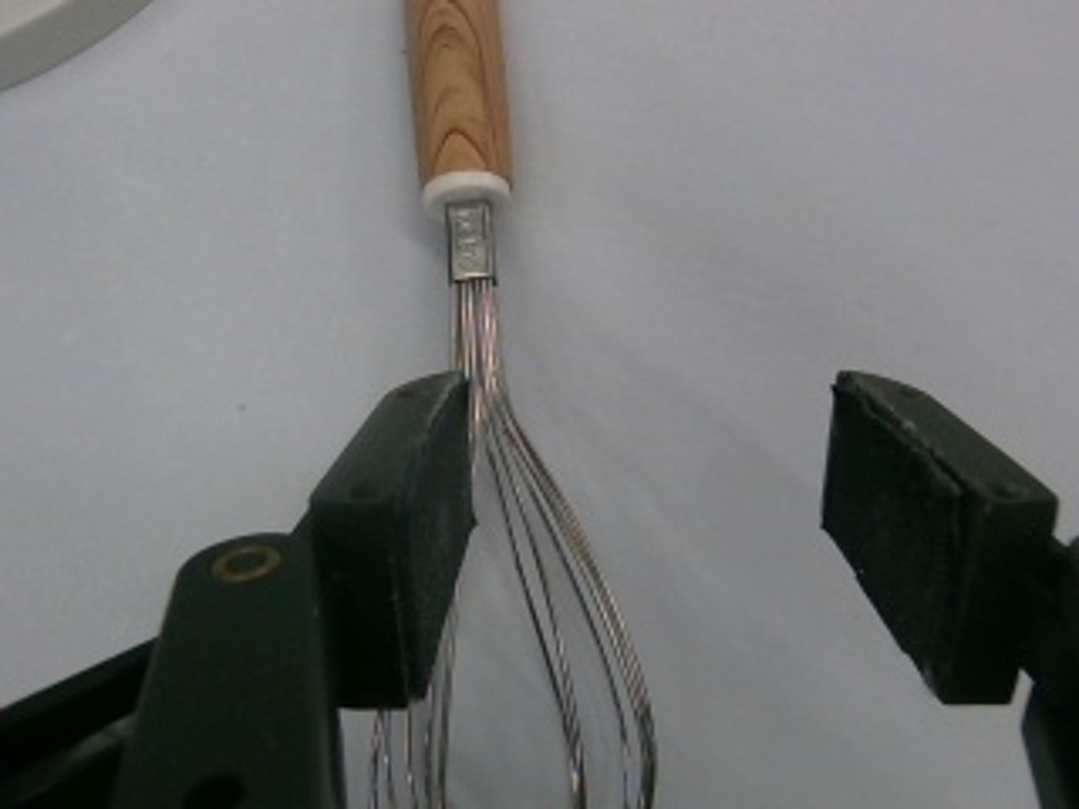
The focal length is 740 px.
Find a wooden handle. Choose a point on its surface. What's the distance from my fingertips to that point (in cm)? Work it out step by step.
Where the fingertips would meet: at (667, 446), depth ≈ 11.2 cm
Wooden handle: at (463, 35), depth ≈ 16.8 cm
Forward = object depth − fingertip depth = 16.8 − 11.2 = 5.6 cm
Right of the fingertips ≈ -4.2 cm
Down from the fingertips ≈ -9.2 cm
Distance = √(forward² + right² + down²) = √(5.6² + (-4.2)² + (-9.2)²) = 11.6 cm
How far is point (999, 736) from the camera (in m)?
0.16
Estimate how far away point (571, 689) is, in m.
0.15
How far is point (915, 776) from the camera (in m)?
0.16
